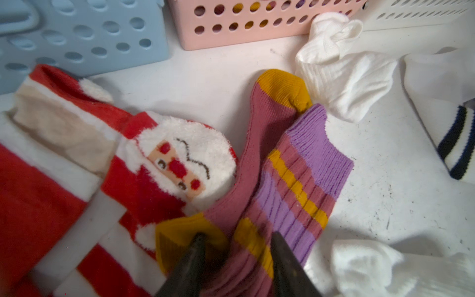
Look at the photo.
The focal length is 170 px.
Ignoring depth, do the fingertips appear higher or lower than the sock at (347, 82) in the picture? In the picture, the fingertips appear lower than the sock at (347, 82).
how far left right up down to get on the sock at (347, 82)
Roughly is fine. Correction is 9 cm to the right and 7 cm up.
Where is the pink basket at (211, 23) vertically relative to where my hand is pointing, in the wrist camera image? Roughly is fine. Nudge it 11 cm up.
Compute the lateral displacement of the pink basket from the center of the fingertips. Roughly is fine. Close to 2 cm to the left.
